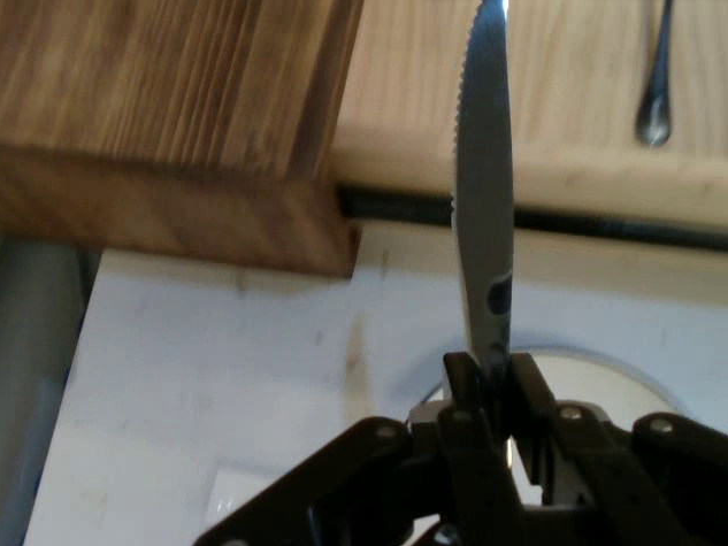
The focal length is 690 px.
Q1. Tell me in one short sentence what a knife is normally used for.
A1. A knife is normally used for cutting food.

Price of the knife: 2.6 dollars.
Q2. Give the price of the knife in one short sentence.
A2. The knife costs 2.6 dollars.

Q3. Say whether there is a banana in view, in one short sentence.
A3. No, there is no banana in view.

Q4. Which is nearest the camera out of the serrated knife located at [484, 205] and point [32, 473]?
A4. the serrated knife located at [484, 205]

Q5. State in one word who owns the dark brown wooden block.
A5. Unknown

